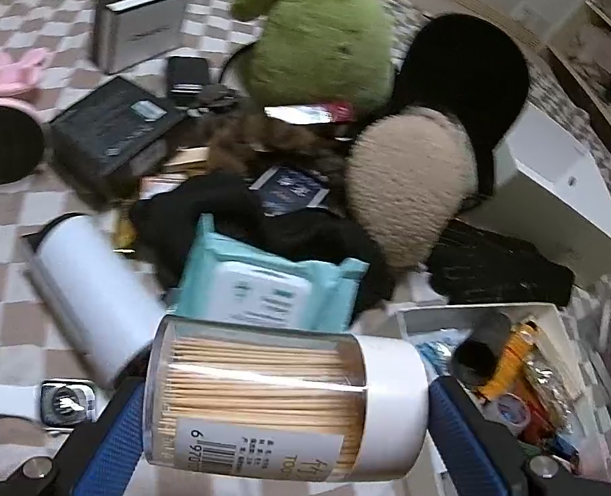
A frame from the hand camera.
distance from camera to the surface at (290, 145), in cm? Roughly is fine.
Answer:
40 cm
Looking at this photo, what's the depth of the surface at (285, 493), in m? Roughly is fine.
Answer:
0.27 m
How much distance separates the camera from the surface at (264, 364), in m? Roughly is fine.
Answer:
0.11 m
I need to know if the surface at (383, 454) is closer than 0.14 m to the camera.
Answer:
yes
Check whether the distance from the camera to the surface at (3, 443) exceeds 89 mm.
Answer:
yes
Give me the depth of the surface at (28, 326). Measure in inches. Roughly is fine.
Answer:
10 in
